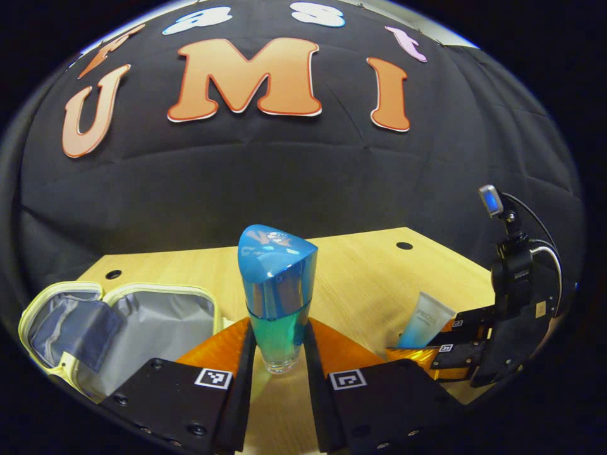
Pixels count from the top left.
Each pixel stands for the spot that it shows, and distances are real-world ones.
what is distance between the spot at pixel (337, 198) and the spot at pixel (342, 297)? 34.8 centimeters
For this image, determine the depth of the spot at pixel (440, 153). 63.8 centimeters
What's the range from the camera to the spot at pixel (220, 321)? 24.0 centimeters
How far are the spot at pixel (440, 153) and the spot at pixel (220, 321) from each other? 93.0 centimeters
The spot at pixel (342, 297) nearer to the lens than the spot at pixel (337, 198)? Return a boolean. True
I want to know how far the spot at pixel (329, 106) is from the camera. 46.7 centimeters
